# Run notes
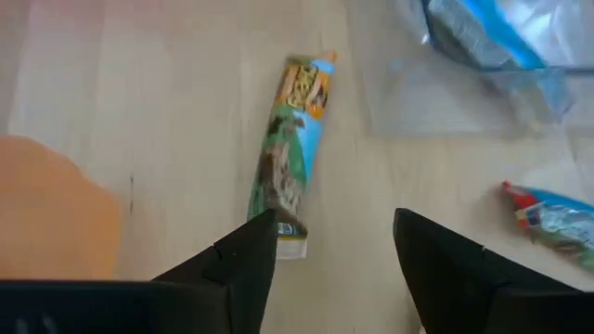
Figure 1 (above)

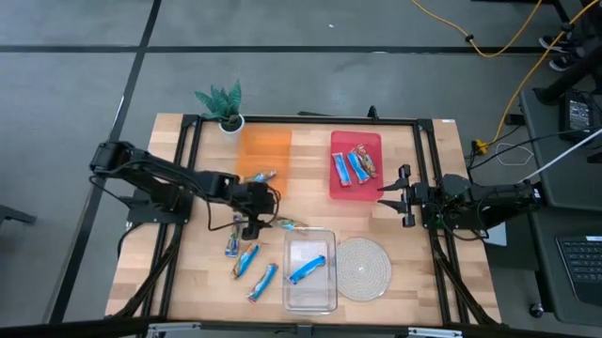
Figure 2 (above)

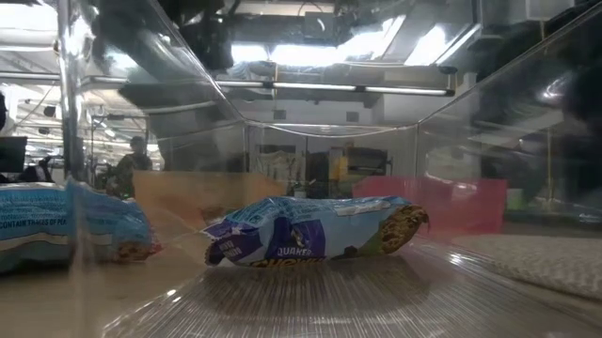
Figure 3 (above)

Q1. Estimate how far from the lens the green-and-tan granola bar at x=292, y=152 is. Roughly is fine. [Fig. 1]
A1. 170 millimetres

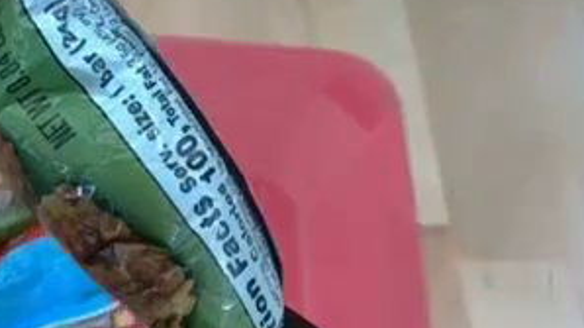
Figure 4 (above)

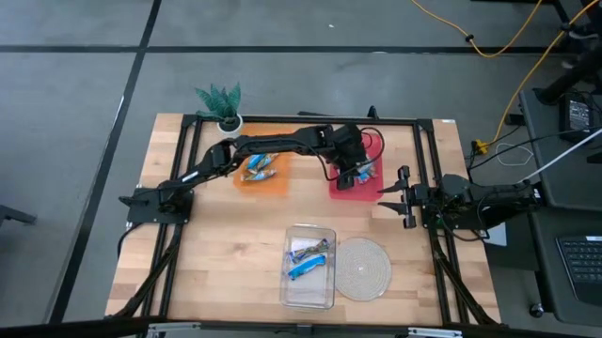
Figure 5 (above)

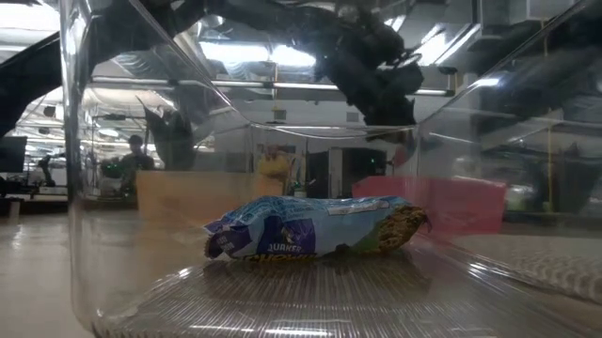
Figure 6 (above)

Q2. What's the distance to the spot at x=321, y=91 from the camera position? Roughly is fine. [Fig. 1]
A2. 187 millimetres

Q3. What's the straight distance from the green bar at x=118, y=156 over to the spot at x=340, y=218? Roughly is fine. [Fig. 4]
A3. 162 millimetres

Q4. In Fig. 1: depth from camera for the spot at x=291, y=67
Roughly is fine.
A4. 191 millimetres

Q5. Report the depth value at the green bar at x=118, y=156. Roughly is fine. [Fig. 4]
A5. 71 millimetres

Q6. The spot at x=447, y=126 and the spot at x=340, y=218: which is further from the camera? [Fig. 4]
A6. the spot at x=447, y=126

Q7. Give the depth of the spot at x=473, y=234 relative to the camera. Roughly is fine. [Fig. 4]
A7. 278 millimetres

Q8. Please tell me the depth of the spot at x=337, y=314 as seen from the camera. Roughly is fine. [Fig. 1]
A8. 170 millimetres

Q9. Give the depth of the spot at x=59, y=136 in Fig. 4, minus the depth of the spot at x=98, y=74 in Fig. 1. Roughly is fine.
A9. -124 millimetres

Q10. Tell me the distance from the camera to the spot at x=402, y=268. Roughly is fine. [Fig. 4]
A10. 190 millimetres

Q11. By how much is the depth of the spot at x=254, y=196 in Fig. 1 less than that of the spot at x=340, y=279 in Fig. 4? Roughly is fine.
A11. 54 millimetres

